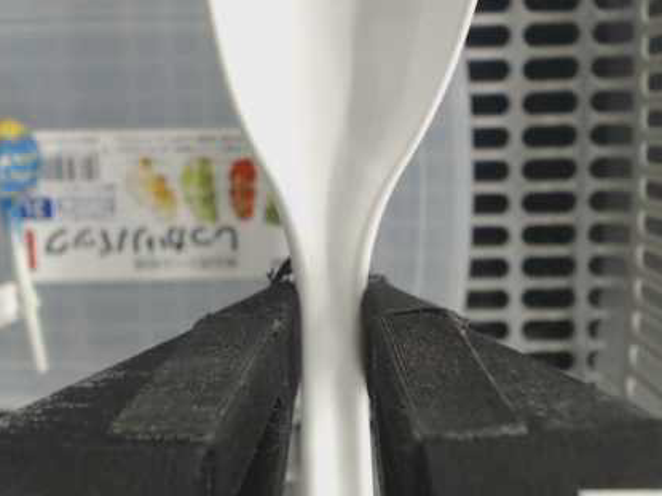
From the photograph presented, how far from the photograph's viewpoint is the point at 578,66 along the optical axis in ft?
1.45

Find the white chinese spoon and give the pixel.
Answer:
(337, 77)

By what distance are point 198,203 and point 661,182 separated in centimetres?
18.9

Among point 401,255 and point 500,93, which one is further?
point 500,93

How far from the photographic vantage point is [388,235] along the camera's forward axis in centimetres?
37.0

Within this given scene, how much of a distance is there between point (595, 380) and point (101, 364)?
0.23 metres

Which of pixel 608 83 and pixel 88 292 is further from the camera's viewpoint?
pixel 608 83

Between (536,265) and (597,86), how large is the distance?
8.4 centimetres

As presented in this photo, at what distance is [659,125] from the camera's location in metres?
0.42

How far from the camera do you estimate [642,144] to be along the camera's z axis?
426 millimetres

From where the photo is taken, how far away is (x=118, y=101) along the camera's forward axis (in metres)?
0.36

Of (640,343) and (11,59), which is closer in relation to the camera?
(11,59)

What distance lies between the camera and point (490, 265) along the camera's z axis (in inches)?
18.17

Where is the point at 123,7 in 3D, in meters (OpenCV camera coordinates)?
(-0.072, -0.083, 0.354)

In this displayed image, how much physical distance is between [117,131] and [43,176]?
0.03m

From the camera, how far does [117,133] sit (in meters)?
0.36

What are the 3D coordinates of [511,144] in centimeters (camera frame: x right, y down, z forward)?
(7.9, -4.5, 44.3)

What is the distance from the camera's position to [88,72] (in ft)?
1.17

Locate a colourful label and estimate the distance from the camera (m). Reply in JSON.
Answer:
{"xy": [50, 235], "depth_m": 0.365}
